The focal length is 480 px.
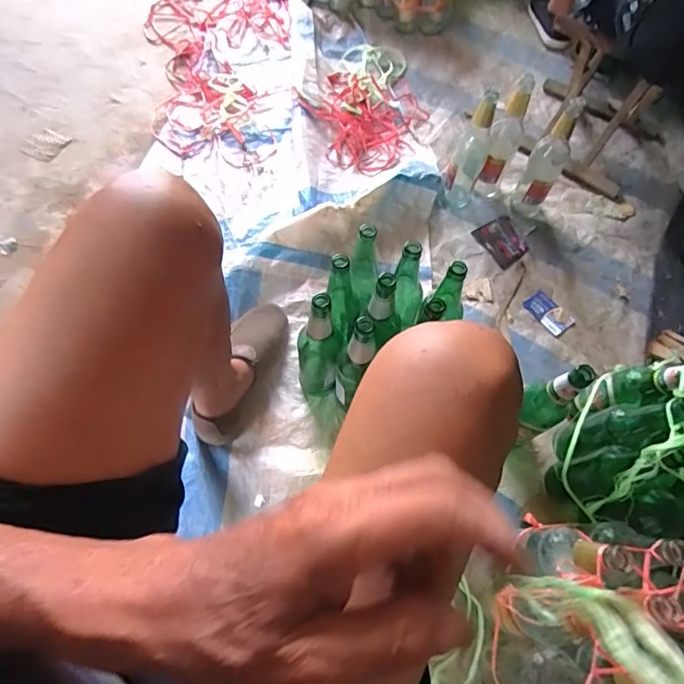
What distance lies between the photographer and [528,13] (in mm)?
1533

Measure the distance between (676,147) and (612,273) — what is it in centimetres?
52.9

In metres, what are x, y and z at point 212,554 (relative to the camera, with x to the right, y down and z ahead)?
(-0.052, 0.085, 0.194)

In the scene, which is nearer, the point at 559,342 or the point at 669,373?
the point at 669,373

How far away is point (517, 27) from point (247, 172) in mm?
1019

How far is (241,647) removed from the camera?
0.173m

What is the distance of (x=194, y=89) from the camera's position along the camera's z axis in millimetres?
1296

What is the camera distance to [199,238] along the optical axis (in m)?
0.388

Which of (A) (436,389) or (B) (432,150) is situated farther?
(B) (432,150)

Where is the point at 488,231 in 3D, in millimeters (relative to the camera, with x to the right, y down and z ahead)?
(329, -248, 1085)

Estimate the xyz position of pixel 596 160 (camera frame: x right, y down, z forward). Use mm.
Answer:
(634, -452, 1205)

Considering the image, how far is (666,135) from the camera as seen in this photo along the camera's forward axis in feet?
4.304

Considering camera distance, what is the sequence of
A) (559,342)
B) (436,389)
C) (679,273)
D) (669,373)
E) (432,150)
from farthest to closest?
(432,150) → (679,273) → (559,342) → (669,373) → (436,389)

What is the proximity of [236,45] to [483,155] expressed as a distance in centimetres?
87.2

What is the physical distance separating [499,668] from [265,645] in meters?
0.616

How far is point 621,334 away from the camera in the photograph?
3.218 ft

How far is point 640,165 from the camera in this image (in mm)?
1236

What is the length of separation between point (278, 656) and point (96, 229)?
12.09 inches

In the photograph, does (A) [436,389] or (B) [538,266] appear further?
(B) [538,266]

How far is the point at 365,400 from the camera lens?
32.2cm

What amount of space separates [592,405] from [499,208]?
21.24 inches

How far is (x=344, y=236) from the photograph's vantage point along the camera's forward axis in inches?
39.99

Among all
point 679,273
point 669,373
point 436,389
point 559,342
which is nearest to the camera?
point 436,389
